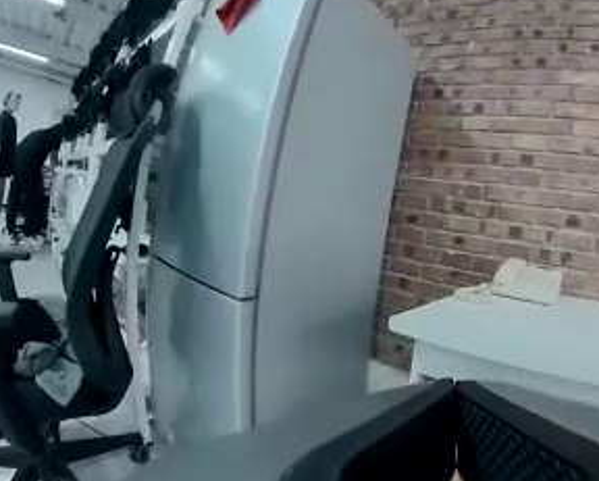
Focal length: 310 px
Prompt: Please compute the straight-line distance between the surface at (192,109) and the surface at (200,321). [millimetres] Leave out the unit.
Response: 537

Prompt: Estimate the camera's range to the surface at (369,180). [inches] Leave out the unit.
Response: 35.6

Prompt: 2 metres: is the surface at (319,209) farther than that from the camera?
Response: No.

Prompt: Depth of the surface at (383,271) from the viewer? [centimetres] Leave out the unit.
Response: 110.1

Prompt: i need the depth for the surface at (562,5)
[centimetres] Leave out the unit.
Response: 63.5

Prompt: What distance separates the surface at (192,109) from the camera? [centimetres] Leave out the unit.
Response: 87.5

